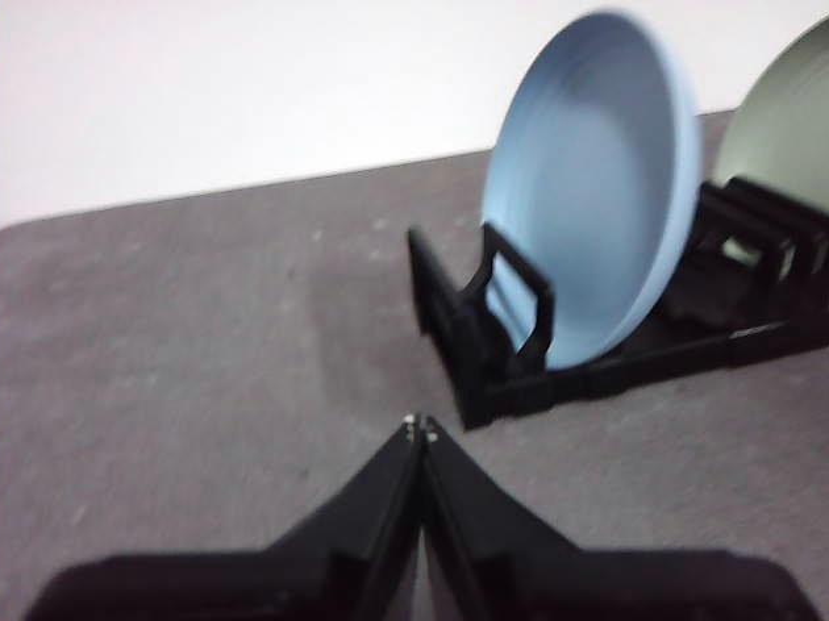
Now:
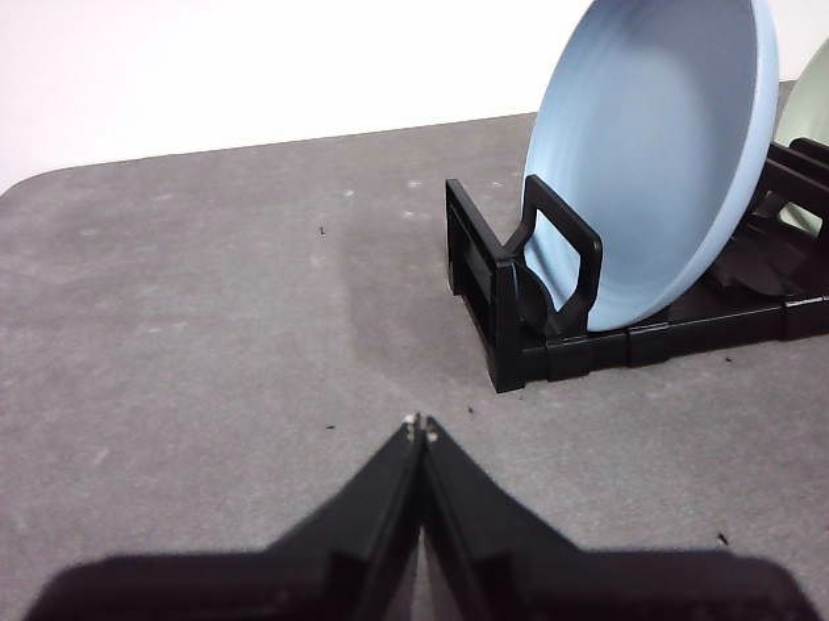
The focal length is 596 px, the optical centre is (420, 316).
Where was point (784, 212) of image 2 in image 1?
[726, 246]
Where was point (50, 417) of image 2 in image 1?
[26, 477]
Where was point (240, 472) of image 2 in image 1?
[217, 524]
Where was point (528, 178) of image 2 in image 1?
[485, 224]
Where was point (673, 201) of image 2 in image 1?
[619, 244]
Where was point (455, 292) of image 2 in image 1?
[423, 333]
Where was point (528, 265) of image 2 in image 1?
[489, 306]
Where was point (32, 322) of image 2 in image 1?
[4, 380]
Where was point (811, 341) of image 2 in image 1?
[756, 367]
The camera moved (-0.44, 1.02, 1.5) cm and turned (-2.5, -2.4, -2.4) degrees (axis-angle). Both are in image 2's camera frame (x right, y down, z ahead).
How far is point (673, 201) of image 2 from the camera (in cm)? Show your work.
Same point in image 1: (619, 244)
Lens distortion: small
With the camera's turn undone = (619, 244) rotated by (2.5, 2.4, 2.4) degrees = (652, 225)
Parallax in y = 225 - 201 = 24 px
Pixels from centre = 225 - 316 = -91 px
Depth = (focal length * move down - pixels from centre * move ahead) / parallax = (596 * 1.02 - (-91) * 1.5) / 24 = (607.92 - (-136.5)) / 24 = 744.42 / 24 = 31.0 cm
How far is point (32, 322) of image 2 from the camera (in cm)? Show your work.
Same point in image 1: (4, 380)
Lens distortion: small
With the camera's turn undone = (4, 380) rotated by (2.5, 2.4, 2.4) degrees = (40, 336)
Parallax in y = 336 - 322 = 14 px
Pixels from centre = 336 - 316 = 20 px
Depth = (focal length * move down - pixels from centre * move ahead) / parallax = (596 * 1.02 - 20 * 1.5) / 14 = (607.92 - 30) / 14 = 577.92 / 14 = 41.3 cm
